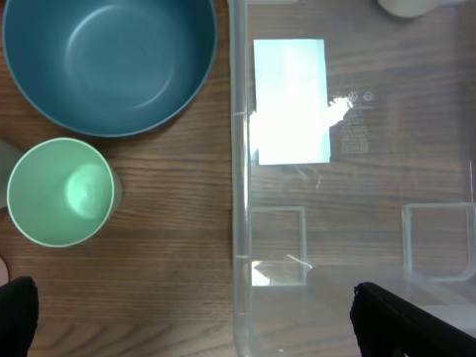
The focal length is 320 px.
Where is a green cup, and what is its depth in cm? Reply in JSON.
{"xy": [64, 186], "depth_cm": 30.2}
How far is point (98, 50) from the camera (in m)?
0.313
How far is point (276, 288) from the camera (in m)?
0.314
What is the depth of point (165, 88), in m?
0.315
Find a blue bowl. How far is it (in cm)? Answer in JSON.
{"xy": [111, 58], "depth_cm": 31.4}
